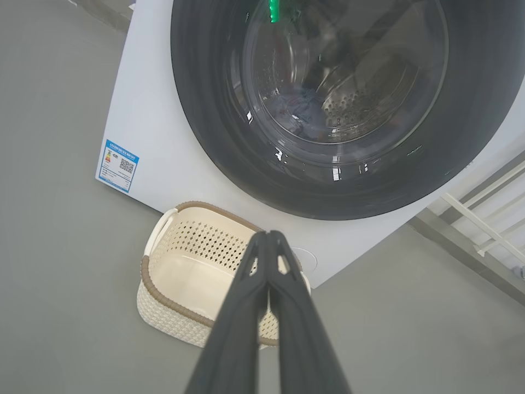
**In the real world, how wide is the blue label sticker at (118, 164)? Use a full sentence.**
The physical width of the blue label sticker at (118, 164) comes out to 2.8 inches.

**closer one? the white washing machine at (308, 119) / the blue label sticker at (118, 164)
Use a full sentence.**
Between the blue label sticker at (118, 164) and the white washing machine at (308, 119), the nearer to the camera turns out to be the white washing machine.

**How far do you reckon the white washing machine at (308, 119) is from the blue label sticker at (118, 164)? Use a full sentence.**
The distance of the white washing machine at (308, 119) from the blue label sticker at (118, 164) is about 15.0 inches.

